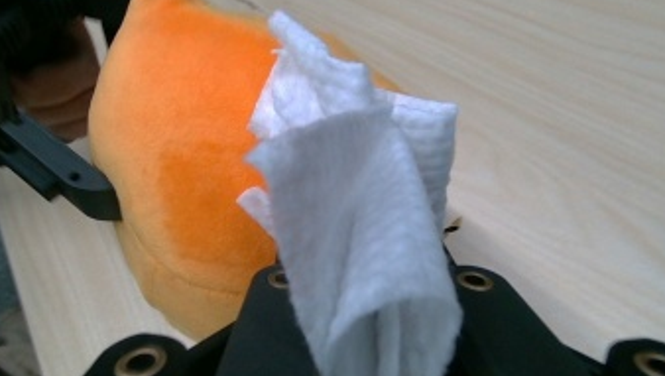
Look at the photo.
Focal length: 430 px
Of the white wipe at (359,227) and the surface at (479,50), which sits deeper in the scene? surface at (479,50)
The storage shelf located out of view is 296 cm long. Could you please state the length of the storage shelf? The storage shelf is 296 cm long.
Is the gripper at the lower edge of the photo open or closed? The gripper appears to be closed on the item it is holding.
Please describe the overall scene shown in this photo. A black gripper in the foreground holds a folded white wipe in front of a rounded orange plush object. The plush object rests on a pale, wood-grained table. Another dark device touches the plush object from the left, and part of a hand is visible near it.
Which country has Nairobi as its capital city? Kenya
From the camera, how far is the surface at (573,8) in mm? 306
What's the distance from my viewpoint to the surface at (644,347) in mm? 63
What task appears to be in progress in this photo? The gripper appears to be using a white wipe to clean a plush toy.
